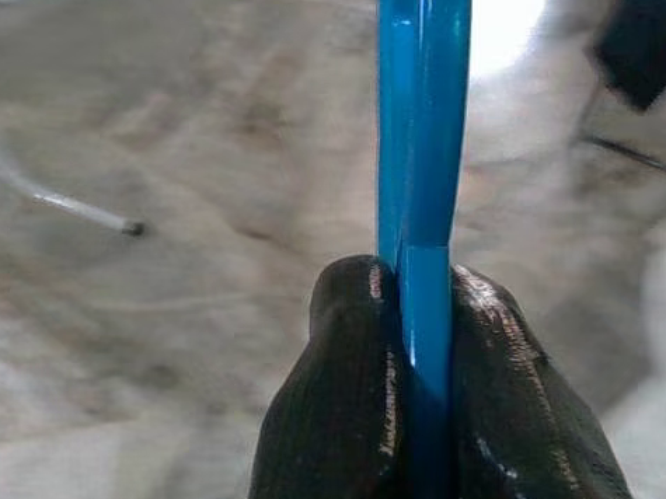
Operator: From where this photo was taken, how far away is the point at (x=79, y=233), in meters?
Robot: ~1.055 m
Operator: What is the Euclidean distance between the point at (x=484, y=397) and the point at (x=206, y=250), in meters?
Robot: ~1.008 m
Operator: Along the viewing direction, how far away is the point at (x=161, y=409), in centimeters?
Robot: ~86.9 cm
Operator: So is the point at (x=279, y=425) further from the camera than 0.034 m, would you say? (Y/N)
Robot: Y
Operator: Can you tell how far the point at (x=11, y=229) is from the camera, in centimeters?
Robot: ~105.7 cm
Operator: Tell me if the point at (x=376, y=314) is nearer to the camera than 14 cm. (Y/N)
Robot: Y
